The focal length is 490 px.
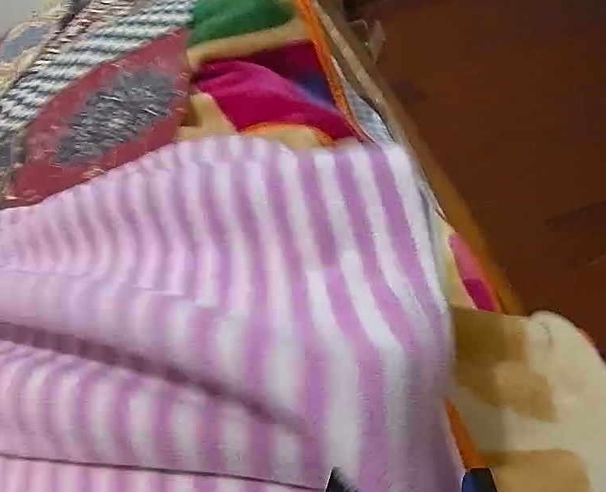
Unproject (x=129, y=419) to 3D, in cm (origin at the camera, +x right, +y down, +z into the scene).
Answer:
(-5.5, 4.9, 13.8)

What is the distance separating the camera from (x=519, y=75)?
3.702 ft

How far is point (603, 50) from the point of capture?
113.7cm

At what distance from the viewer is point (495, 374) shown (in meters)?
0.188

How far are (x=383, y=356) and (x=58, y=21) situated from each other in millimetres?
889

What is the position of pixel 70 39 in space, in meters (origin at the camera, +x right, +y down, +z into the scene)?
(-0.321, -0.294, 0.582)

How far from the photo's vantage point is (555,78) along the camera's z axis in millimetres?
1093

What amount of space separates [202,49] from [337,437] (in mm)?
392

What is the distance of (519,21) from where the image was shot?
131.8 cm

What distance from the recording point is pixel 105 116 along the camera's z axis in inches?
15.72

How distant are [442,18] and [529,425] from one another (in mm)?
1521

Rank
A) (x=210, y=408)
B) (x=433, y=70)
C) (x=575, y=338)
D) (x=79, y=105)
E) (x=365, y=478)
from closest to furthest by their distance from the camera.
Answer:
(x=365, y=478), (x=210, y=408), (x=575, y=338), (x=79, y=105), (x=433, y=70)

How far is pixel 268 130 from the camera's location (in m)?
0.357

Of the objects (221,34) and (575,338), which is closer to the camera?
(575,338)

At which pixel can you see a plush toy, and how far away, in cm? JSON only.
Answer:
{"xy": [549, 412], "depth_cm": 18.0}

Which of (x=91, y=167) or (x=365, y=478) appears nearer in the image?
(x=365, y=478)

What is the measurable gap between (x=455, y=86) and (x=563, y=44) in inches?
15.41

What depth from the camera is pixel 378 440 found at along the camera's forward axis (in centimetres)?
10.4
